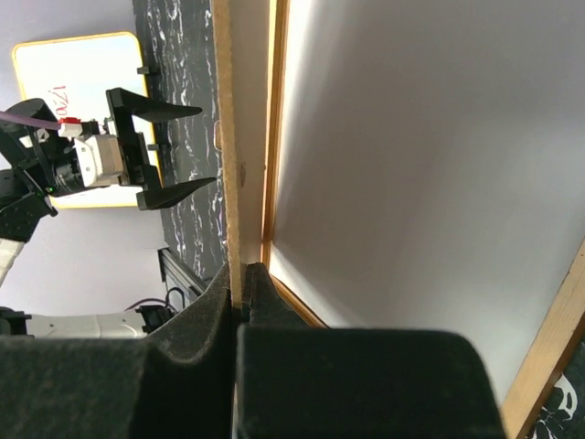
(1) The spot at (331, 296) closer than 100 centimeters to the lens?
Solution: yes
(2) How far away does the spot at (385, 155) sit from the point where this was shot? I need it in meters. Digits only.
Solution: 0.334
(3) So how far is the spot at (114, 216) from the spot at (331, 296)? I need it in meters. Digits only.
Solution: 0.715
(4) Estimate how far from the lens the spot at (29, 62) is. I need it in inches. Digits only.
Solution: 29.9
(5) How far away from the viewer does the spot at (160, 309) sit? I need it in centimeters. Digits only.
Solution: 75.6
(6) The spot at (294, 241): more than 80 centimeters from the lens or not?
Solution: no
